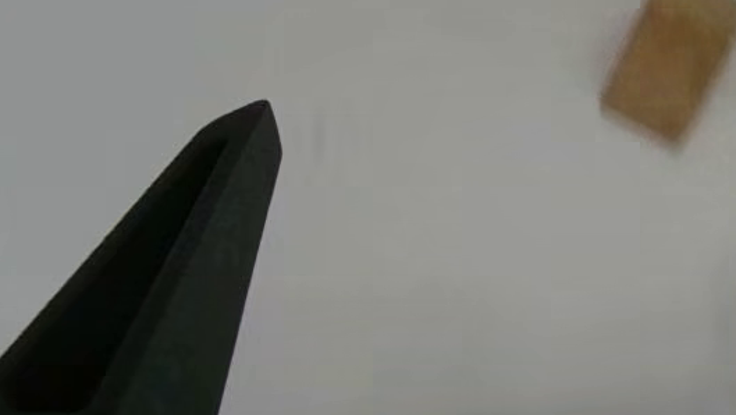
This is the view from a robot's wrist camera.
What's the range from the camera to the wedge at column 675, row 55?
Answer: Maybe 215 millimetres.
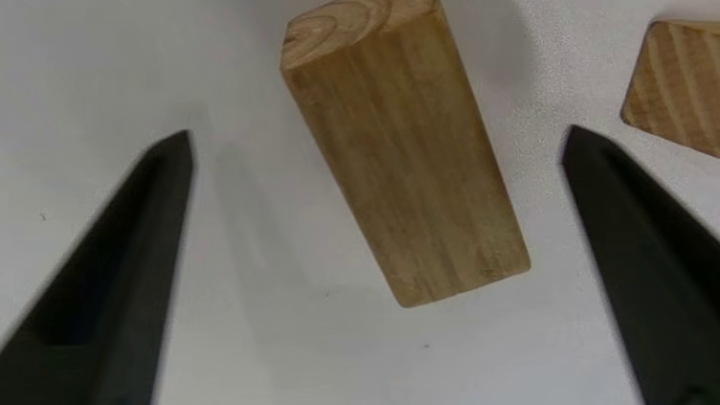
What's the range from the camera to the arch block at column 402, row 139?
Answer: Maybe 110 millimetres.
